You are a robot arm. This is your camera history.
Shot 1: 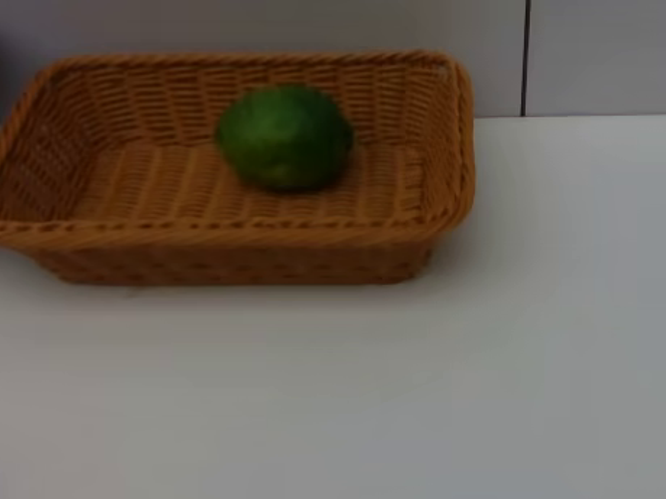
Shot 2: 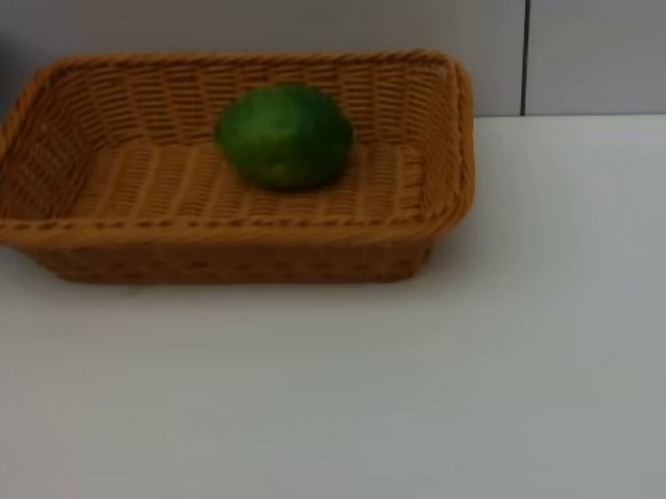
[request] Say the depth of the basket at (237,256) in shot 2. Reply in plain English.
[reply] Measured from the camera, the basket at (237,256) in shot 2 is 20.6 inches away.
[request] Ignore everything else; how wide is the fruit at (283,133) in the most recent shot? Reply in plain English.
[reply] The real width of the fruit at (283,133) in the most recent shot is roughly 3.6 inches.
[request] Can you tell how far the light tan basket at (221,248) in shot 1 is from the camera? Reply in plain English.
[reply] The depth of the light tan basket at (221,248) in shot 1 is 19.6 inches.
